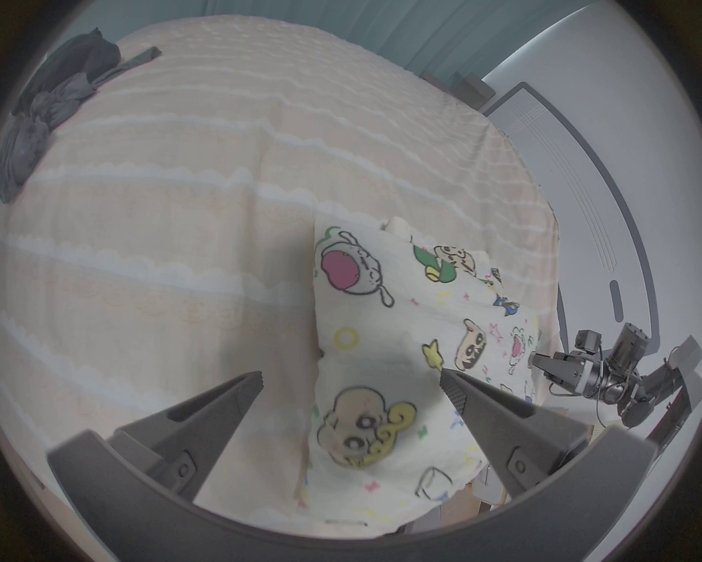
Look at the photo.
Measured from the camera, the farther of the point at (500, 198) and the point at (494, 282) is the point at (500, 198).
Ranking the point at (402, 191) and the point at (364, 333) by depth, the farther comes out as the point at (402, 191).
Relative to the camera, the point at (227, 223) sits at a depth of 11.3 centimeters.
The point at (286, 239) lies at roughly 12.8 centimeters from the camera.
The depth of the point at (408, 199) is 20.6 centimeters.
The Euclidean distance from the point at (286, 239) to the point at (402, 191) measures 15.2 centimeters.
